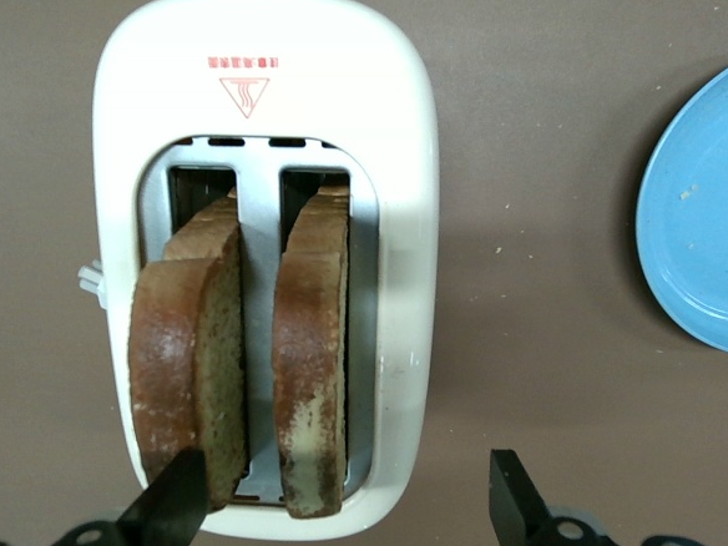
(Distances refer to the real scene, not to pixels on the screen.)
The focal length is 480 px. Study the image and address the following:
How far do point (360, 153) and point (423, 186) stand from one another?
25 millimetres

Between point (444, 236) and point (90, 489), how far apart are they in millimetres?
355

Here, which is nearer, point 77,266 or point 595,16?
point 595,16

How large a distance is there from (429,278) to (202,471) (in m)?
0.101

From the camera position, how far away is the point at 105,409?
38.3 cm

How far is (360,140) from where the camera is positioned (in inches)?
6.54

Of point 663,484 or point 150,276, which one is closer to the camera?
point 150,276

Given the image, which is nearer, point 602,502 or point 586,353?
point 586,353

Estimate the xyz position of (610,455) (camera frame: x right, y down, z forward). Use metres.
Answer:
(0.188, 0.140, 0.359)

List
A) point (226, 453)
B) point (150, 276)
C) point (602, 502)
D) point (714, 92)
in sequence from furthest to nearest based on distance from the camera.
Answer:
1. point (602, 502)
2. point (714, 92)
3. point (226, 453)
4. point (150, 276)

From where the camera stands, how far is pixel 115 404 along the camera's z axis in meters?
0.381

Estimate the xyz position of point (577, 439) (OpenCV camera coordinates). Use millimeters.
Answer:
(162, 126, 358)

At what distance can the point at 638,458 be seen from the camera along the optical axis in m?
0.358

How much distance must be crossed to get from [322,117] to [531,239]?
0.209 m

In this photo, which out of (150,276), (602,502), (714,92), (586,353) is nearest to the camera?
(150,276)

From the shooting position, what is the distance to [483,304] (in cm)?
34.0

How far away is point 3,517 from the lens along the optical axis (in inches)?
16.32

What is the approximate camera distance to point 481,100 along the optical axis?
309 millimetres

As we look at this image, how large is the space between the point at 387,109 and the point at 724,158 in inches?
10.19

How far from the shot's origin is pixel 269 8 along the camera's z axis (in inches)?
6.24

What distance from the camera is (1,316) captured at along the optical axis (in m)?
0.371

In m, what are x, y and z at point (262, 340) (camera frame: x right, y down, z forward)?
(-0.039, 0.026, 0.189)

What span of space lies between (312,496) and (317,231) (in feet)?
0.275
